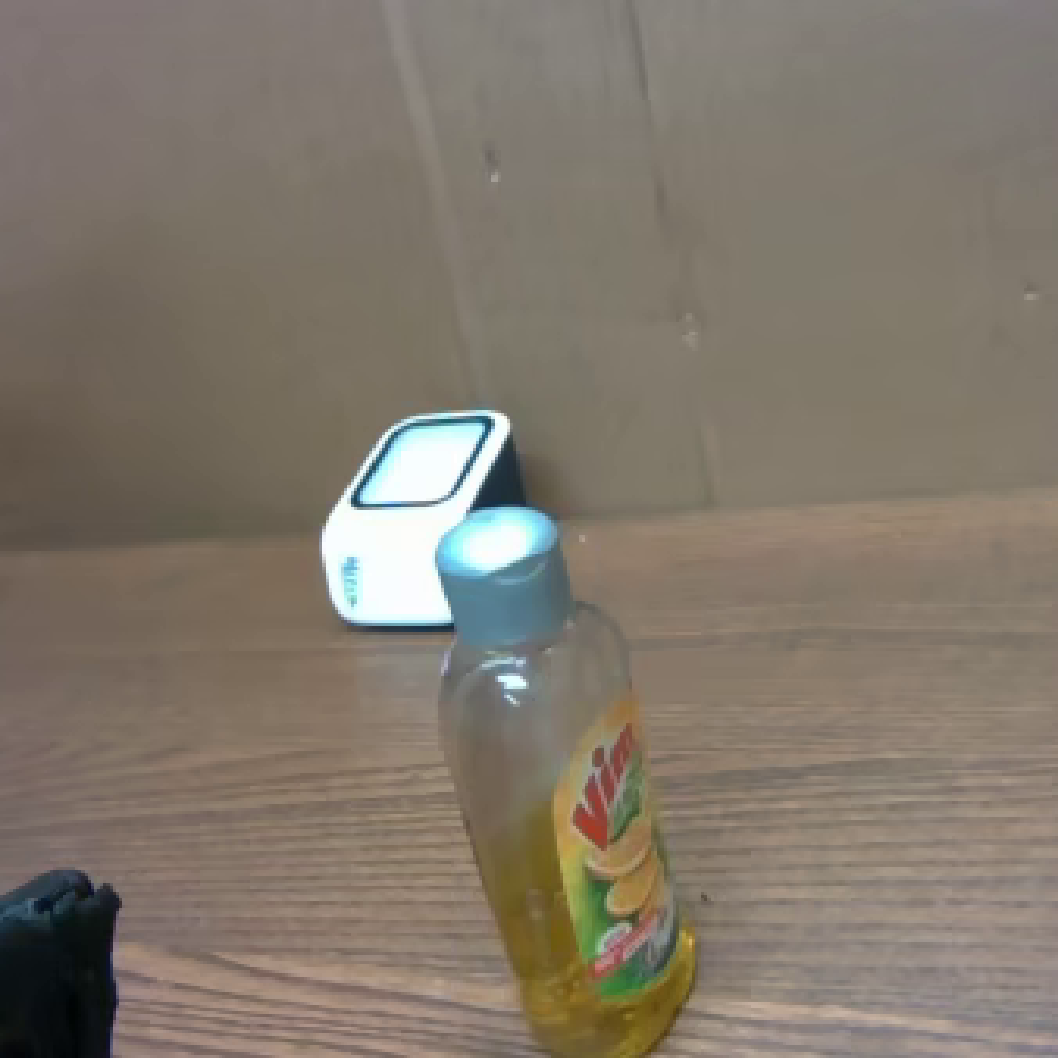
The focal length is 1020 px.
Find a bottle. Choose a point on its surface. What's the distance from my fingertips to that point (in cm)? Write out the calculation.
Where the fingertips would meet: pixel (640, 931), depth ≈ 9.5 cm
Bottle: pixel (543, 740), depth ≈ 25.4 cm
Forward = object depth − fingertip depth = 25.4 − 9.5 = 15.9 cm
Right of the fingertips ≈ -2.5 cm
Down from the fingertips ≈ 1.1 cm
Distance = √(forward² + right² + down²) = √(15.9² + (-2.5)² + 1.1²) = 16.1 cm
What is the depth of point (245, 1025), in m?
0.33
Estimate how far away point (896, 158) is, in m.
0.53
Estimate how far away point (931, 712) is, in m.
0.42
